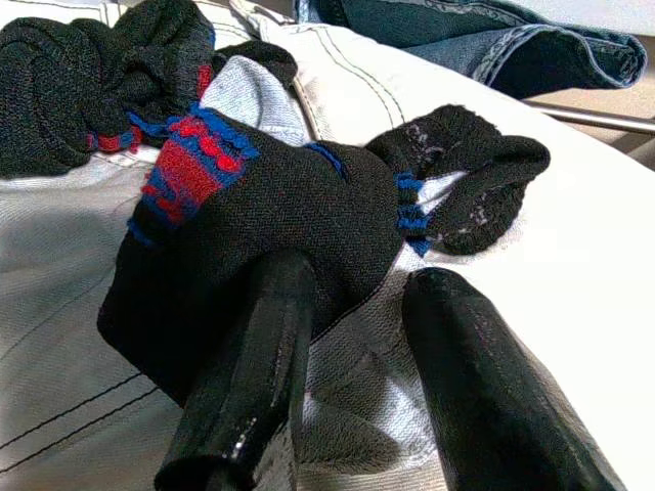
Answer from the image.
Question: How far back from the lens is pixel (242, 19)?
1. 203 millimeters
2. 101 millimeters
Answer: 1

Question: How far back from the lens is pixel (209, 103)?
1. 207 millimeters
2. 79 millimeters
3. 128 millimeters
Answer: 3

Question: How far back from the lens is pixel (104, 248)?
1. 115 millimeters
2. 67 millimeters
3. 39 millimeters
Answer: 1

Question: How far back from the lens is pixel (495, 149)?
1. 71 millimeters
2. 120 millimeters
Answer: 2

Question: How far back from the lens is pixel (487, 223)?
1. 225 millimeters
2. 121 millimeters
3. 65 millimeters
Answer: 2

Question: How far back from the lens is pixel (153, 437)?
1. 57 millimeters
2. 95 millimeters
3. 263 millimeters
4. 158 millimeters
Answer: 2

